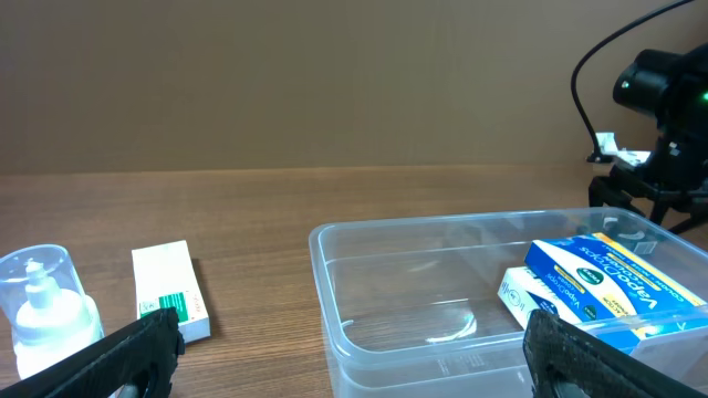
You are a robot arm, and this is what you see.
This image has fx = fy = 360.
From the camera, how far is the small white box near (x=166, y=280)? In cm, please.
Estimated at 31.9 cm.

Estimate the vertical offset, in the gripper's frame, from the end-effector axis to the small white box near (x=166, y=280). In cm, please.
It's 13.2 cm down.

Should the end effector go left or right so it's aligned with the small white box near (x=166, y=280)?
Left.

